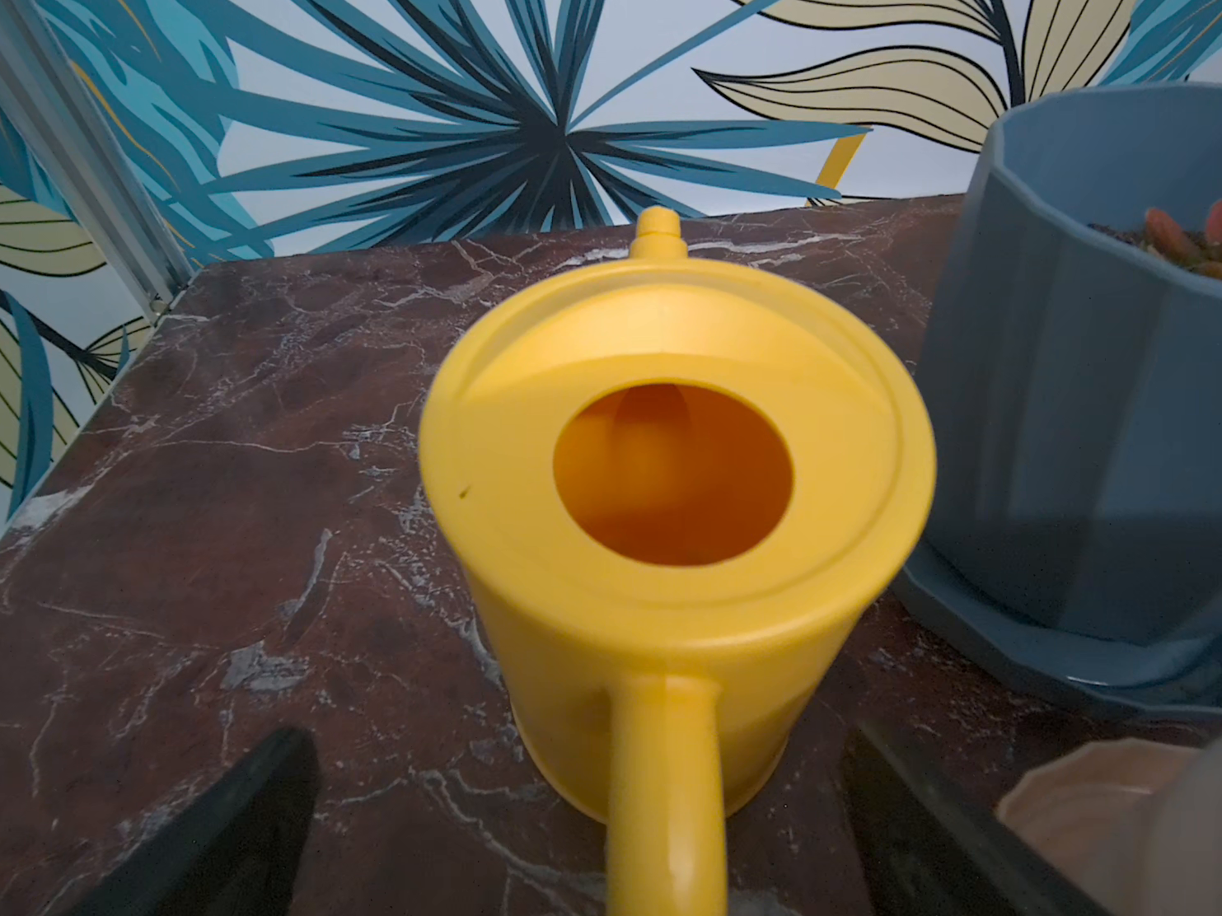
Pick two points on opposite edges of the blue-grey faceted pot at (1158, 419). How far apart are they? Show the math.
True span ≈ 16.4 cm
Opposite edges: (1143, 86), (1143, 644)
Apparent span = 644 − 86 = 558 px
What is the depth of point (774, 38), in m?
0.360
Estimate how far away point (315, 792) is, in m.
0.097
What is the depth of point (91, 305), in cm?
38.3
